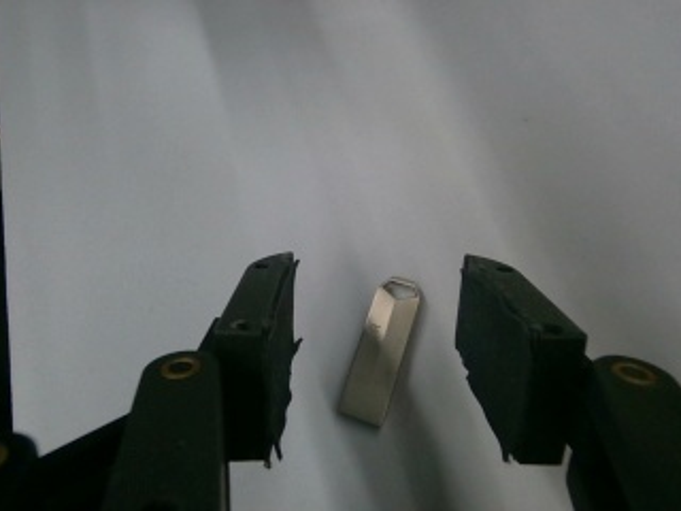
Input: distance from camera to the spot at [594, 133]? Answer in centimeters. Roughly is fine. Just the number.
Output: 14
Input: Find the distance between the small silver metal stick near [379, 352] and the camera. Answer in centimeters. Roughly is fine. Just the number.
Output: 12
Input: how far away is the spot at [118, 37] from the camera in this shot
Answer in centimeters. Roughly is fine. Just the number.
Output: 19
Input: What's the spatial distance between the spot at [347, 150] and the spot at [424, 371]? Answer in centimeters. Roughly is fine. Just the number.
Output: 7
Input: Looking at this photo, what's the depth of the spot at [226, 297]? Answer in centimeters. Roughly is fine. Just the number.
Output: 14
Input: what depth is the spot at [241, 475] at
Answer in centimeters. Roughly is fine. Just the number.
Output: 12
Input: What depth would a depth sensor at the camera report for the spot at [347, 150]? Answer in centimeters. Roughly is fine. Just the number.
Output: 15
